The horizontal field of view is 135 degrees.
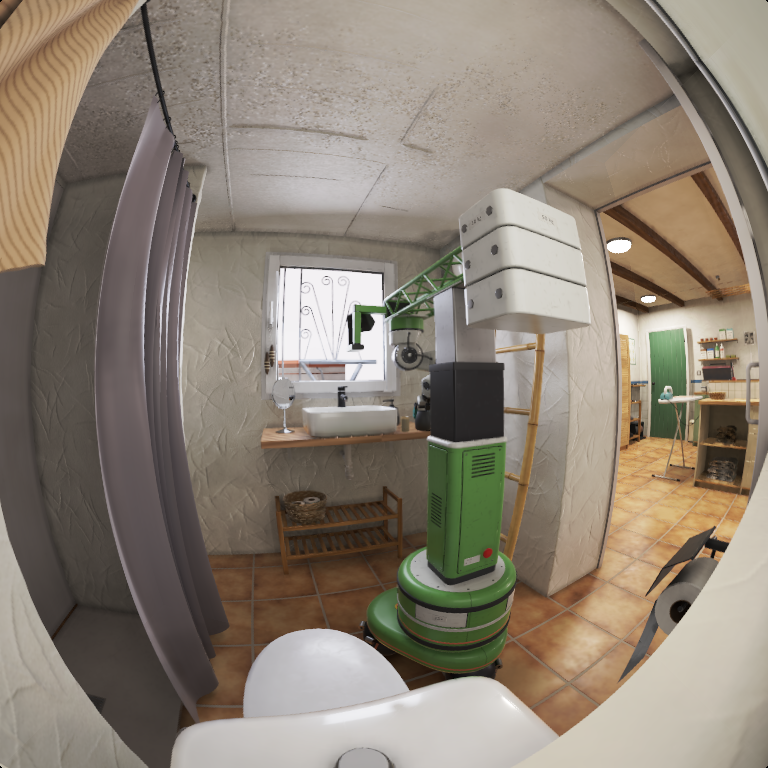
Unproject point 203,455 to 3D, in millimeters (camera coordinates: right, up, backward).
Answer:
(-1096, -434, -1744)

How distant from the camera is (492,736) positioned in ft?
0.54

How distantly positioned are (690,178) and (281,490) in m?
3.57

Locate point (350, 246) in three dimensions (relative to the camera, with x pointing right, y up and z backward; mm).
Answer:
(-226, 928, -2064)

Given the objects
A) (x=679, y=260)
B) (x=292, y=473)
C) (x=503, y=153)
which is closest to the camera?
(x=503, y=153)

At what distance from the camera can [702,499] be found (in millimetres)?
1809

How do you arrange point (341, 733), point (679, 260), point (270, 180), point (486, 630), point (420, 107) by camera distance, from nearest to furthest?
point (341, 733), point (486, 630), point (420, 107), point (270, 180), point (679, 260)

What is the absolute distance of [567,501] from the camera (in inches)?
50.21

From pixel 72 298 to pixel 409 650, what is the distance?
1883mm

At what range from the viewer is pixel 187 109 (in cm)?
73.9

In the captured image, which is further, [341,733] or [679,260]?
[679,260]

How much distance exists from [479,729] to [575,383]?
1.38 m

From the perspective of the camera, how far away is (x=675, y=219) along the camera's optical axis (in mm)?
1792

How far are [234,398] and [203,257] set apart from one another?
0.92m

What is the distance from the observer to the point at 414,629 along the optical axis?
80.6 centimetres

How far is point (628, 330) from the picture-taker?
4825 mm

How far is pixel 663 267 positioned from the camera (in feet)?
9.37

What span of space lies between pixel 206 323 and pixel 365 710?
199.7 centimetres

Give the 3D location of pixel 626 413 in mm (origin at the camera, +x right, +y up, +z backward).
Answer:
(3737, -455, -4056)

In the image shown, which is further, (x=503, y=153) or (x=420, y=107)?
(x=503, y=153)

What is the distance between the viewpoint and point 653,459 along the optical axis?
10.889ft

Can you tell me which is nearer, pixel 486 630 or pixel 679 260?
pixel 486 630

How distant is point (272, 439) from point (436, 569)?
97.0 centimetres
